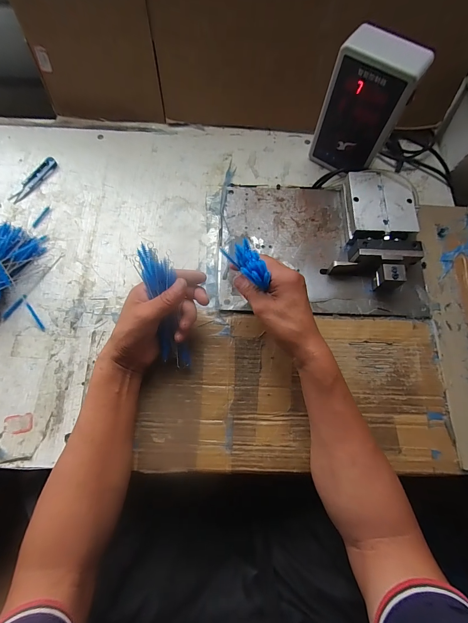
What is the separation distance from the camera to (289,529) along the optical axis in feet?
1.48

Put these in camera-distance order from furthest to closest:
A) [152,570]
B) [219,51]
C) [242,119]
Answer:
1. [242,119]
2. [219,51]
3. [152,570]

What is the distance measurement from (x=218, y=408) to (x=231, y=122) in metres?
0.53

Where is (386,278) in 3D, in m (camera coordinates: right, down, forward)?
(0.214, -0.046, 0.408)

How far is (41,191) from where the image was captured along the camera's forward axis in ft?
1.67

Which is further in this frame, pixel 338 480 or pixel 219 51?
pixel 219 51

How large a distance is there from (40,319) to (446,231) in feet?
2.16

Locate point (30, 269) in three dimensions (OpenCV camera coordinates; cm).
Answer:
(-31.7, -6.5, 45.3)

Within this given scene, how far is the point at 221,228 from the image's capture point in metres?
0.48

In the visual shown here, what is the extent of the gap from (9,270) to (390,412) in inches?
22.87

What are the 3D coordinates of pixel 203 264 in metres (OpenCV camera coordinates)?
(-0.049, -0.075, 0.467)

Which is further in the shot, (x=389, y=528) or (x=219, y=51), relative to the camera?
(x=219, y=51)

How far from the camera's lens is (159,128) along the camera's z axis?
566mm

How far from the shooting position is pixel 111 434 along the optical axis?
0.34 metres

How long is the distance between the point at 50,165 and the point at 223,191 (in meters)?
0.32

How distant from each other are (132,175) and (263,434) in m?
0.49

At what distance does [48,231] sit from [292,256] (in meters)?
0.41

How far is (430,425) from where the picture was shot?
1.286 feet

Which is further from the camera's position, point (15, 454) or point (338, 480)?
point (15, 454)

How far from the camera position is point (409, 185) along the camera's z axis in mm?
461

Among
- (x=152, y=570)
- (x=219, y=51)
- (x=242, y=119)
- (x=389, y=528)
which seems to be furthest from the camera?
(x=242, y=119)

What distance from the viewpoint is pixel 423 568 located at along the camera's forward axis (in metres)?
0.28

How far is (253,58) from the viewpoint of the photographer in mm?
504
